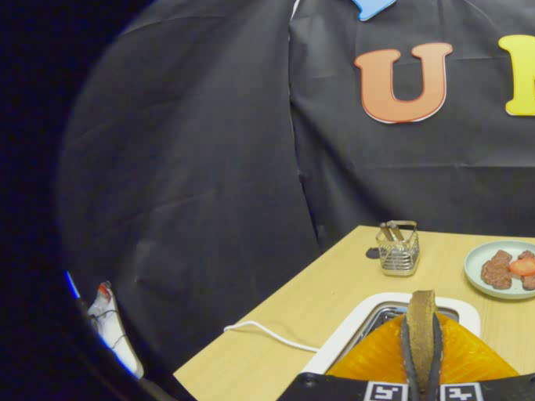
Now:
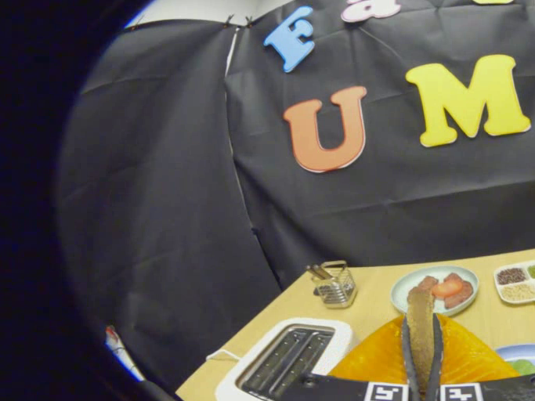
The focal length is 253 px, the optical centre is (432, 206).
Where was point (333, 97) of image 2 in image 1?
[414, 50]
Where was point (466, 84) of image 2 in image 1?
out of view
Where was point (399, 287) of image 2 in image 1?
[471, 259]
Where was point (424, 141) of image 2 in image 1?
[509, 109]
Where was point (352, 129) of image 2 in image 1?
[432, 84]
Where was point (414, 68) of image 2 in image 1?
[508, 36]
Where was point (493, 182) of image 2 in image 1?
out of view
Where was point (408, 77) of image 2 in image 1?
[501, 43]
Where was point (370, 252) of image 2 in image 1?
[428, 218]
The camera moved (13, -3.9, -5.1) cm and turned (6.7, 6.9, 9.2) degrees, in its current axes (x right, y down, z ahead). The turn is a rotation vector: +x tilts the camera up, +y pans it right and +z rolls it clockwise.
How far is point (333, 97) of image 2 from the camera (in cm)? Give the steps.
Same point in image 1: (414, 50)
Lens distortion: too large to triangulate
Depth by eye ~ 76.8 cm
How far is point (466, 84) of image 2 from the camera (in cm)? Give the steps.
Same point in image 1: out of view, so can't triangulate
Depth by eye ~ 72.1 cm
